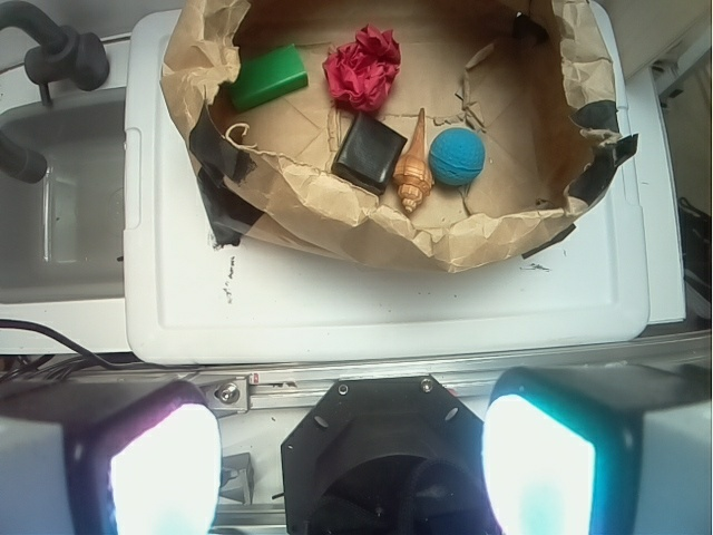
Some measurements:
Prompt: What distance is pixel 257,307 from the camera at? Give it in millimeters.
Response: Around 282 mm.

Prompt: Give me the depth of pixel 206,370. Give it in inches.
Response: Maybe 11.1 in.

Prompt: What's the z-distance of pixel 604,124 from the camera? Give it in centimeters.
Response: Around 17.4 cm.

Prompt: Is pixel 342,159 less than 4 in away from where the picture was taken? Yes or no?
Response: no

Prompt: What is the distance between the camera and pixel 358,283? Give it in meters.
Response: Its depth is about 0.280 m.

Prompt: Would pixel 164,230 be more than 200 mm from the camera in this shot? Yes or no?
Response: yes

